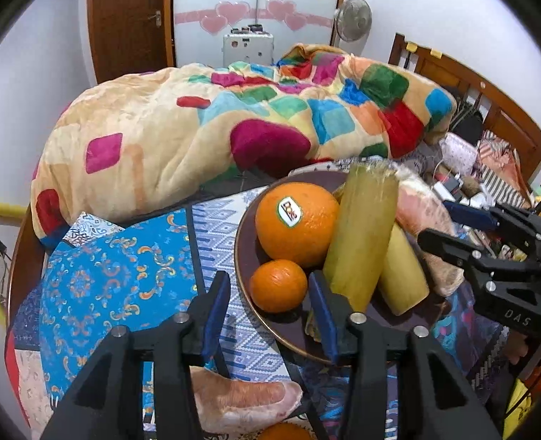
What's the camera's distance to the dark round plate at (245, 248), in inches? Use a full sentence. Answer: The range from the camera to the dark round plate at (245, 248) is 6.6 in.
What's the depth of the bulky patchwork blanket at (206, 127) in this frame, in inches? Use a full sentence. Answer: The estimated depth of the bulky patchwork blanket at (206, 127) from the camera is 13.6 in.
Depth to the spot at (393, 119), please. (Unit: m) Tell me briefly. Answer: The spot at (393, 119) is at a depth of 0.493 m.
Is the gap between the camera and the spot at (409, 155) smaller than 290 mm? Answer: No.
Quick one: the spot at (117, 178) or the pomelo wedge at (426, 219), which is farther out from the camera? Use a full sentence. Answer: Out of the pomelo wedge at (426, 219) and the spot at (117, 178), the one further from the camera is the spot at (117, 178).
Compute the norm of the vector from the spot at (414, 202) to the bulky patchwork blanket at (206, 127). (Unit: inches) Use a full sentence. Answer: The segment joining the spot at (414, 202) and the bulky patchwork blanket at (206, 127) has a length of 13.2 in.
